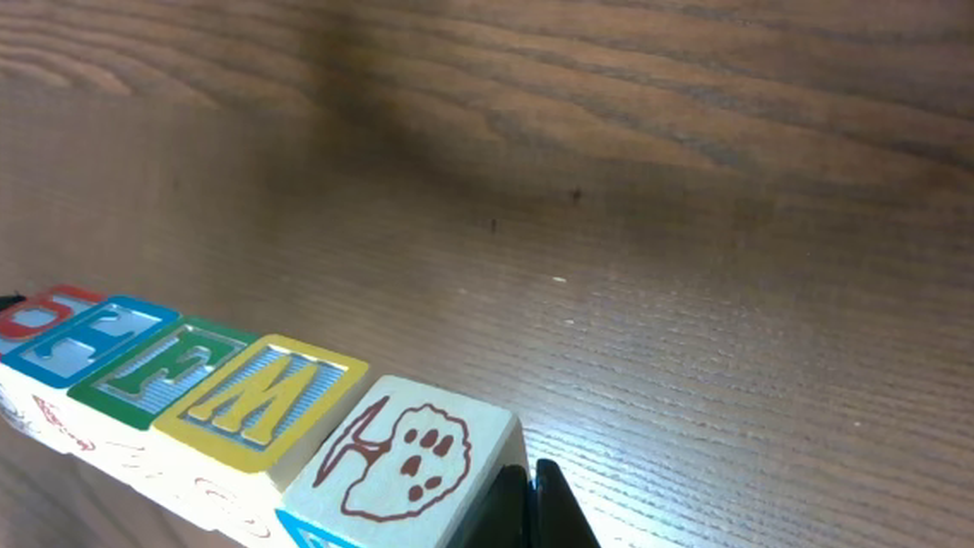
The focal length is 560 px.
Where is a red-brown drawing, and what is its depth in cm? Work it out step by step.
Location: (418, 463)
Edge pixels: (350, 515), (442, 411)
Span in pixels = sqrt((442 - 350)**2 + (515 - 411)**2) = 139 px
Physical span ~ 2.3 cm
Depth = focal length * physical span / span in pixels = 560 * 2.3 / 139 = 9.3 cm
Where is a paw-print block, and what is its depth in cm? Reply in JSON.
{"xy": [387, 488], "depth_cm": 8.9}
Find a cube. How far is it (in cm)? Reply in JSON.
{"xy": [242, 430], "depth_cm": 10.1}
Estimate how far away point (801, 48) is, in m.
0.19
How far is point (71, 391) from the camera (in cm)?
12.0
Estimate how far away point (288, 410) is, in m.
0.10
